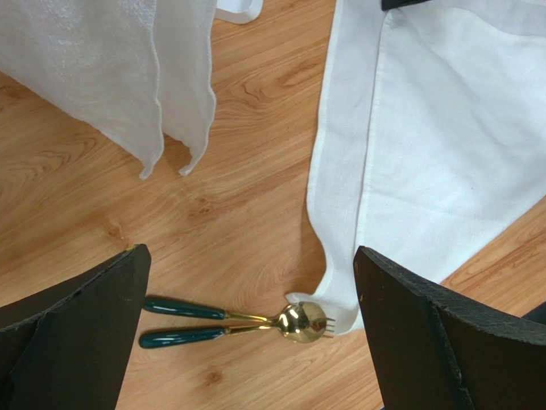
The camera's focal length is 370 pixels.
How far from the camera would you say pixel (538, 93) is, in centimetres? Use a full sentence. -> In this image, the depth of pixel (538, 93) is roughly 47.8 cm.
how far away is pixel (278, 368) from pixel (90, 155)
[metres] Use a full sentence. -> In the real scene, pixel (90, 155) and pixel (278, 368) are separated by 0.289 m, point to point.
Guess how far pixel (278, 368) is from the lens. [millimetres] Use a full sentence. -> Measured from the camera, pixel (278, 368) is 376 mm away.
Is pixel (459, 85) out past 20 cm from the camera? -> yes
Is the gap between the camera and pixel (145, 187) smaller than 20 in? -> yes
